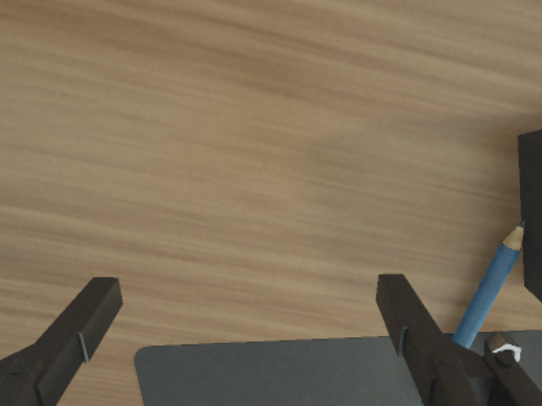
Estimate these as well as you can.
Prompt: Does the pen at (489, 287) fall at a range of less than 0.09 m from the camera? Write 1 for yes and 0 for no.
Response: 0

Prompt: Which one is more in the foreground, pixel (309, 172) or the nut at (502, 343)?
Response: Pixel (309, 172).

Prompt: What's the range from the camera to pixel (421, 118) (metres)?
Response: 0.161 m.

Prompt: Which is farther out, pixel (342, 386) or pixel (364, 154)?
Response: Pixel (342, 386).

Prompt: how far between the nut at (502, 343) and pixel (421, 118)
(in metres)
Response: 0.140 m.

